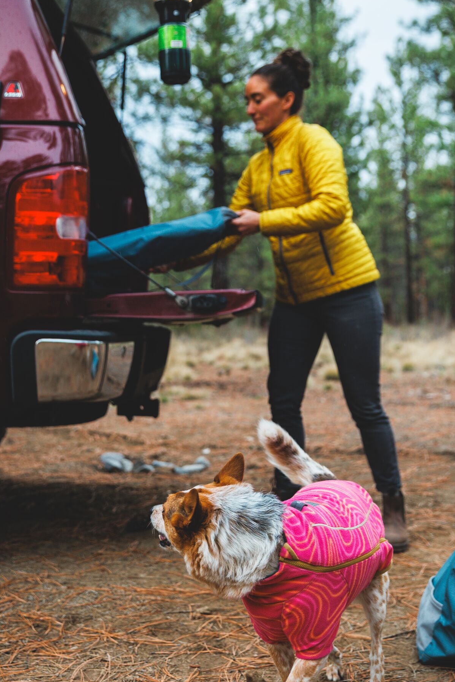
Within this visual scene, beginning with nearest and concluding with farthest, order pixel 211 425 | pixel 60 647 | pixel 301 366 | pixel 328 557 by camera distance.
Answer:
pixel 328 557 < pixel 60 647 < pixel 301 366 < pixel 211 425

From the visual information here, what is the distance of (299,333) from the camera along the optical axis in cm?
367

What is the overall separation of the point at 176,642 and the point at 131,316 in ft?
5.01

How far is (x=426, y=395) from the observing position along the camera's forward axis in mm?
10056

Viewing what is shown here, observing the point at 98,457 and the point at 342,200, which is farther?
the point at 98,457

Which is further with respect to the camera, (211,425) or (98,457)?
(211,425)

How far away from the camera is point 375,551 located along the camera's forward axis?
2042mm

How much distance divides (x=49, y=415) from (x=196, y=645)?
50.2 inches

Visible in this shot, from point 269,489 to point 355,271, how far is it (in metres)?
1.71

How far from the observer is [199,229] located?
11.4 ft

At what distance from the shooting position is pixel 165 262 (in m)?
3.52

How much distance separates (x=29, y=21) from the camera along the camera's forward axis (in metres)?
3.12

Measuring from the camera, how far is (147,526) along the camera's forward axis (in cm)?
397

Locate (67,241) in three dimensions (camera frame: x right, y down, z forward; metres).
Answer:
(-0.71, -0.44, 3.01)

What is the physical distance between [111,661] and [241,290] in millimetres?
1844

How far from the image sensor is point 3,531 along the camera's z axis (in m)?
3.86

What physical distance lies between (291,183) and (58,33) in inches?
73.7

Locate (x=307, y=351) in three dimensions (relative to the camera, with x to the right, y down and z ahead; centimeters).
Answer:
(45, 6, 369)

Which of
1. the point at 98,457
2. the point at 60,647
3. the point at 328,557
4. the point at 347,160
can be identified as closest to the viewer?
the point at 328,557

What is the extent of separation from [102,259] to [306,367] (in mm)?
1243

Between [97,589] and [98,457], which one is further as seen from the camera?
[98,457]

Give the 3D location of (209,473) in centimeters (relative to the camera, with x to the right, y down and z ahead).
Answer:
(-13, 102, 510)

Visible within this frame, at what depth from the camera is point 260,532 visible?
6.24ft
